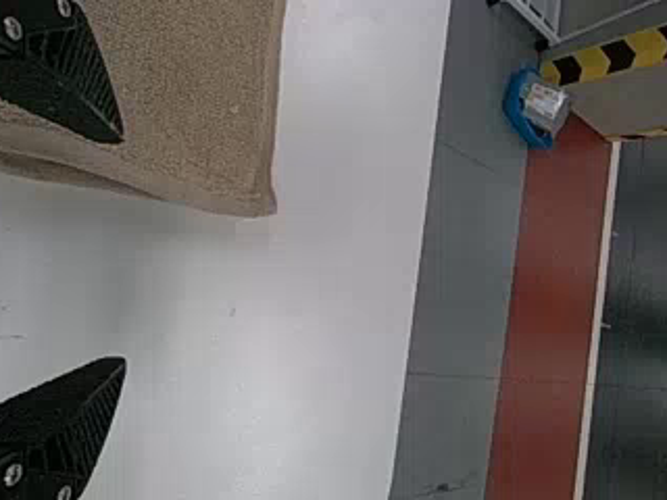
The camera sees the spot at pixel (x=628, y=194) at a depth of 274.7 centimeters.
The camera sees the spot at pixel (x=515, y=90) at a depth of 187.3 centimeters.
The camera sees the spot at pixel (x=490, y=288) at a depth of 187.2 centimeters.
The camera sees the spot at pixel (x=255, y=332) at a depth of 27.7 centimeters.
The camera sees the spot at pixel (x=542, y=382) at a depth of 215.1 centimeters.
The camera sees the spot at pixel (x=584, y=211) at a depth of 239.5 centimeters.
